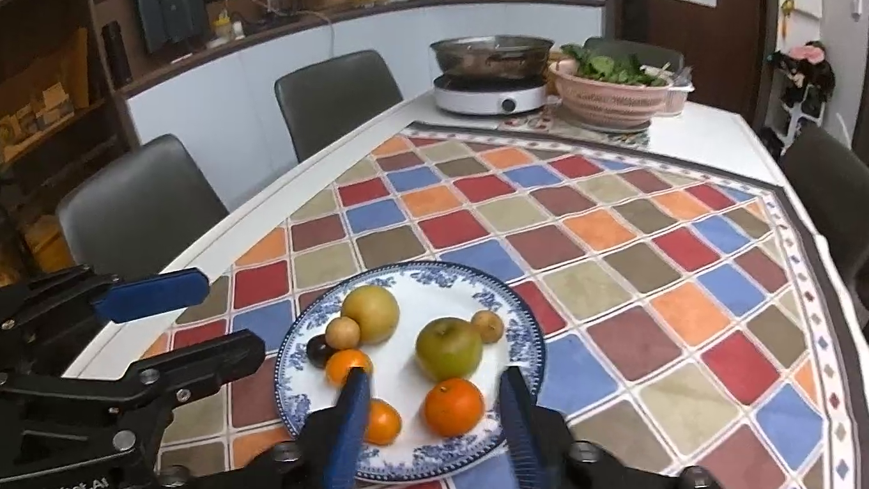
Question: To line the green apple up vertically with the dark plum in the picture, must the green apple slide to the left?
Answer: yes

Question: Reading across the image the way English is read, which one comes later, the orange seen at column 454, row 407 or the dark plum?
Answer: the orange

